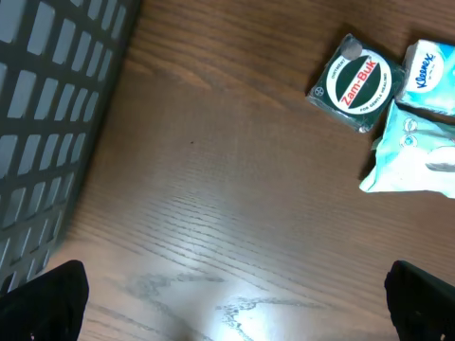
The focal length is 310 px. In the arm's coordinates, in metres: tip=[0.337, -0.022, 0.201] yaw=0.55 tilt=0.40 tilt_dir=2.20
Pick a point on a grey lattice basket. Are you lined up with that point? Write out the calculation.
Grey lattice basket: pixel (26, 53)
Spot straight below the gripper: (240, 192)
Gap right in the image: about -0.107 m
Gap up in the image: about 0.088 m
Image right, in the arm's axes = (cos(yaw), sin(yaw)) = (cos(0.55), sin(0.55)) = (0.853, 0.523)
Image up, in the arm's axes = (-sin(yaw), cos(yaw)) = (-0.523, 0.853)
Move = gap right * image right + gap up * image up = -0.107 * (0.853, 0.523) + 0.088 * (-0.523, 0.853) = (-0.137, 0.019) m
Target = tip + move = (0.337, -0.022) + (-0.137, 0.019) = (0.200, -0.003) m
Length of the move = sqrt((-0.137)^2 + 0.019^2) = 0.138 m
Lined up (within 0.02 m)? 0.138 >= 0.02, so no
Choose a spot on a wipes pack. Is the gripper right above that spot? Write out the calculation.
Wipes pack: pixel (441, 157)
Spot straight below the gripper: (240, 192)
Gap right in the image: about 0.170 m
Gap up in the image: about 0.036 m
Image right, in the arm's axes = (cos(yaw), sin(yaw)) = (cos(0.55), sin(0.55)) = (0.853, 0.523)
Image up, in the arm's axes = (-sin(yaw), cos(yaw)) = (-0.523, 0.853)
Move = gap right * image right + gap up * image up = 0.170 * (0.853, 0.523) + 0.036 * (-0.523, 0.853) = (0.126, 0.120) m
Target = tip + move = (0.337, -0.022) + (0.126, 0.120) = (0.463, 0.098) m
Length of the move = sqrt(0.126^2 + 0.120^2) = 0.174 m
Lined up (within 0.02 m)? 0.174 >= 0.02, so no
